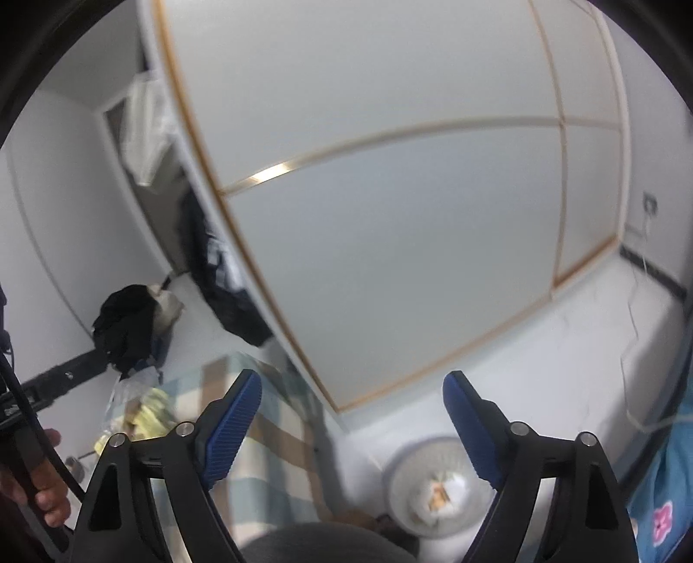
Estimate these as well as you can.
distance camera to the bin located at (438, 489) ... 19.4 inches
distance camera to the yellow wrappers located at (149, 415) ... 13.9 inches
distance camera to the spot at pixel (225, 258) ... 18.5 inches
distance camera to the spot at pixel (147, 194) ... 70.1 inches
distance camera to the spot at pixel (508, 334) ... 28.8 inches
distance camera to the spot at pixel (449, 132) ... 14.0 inches
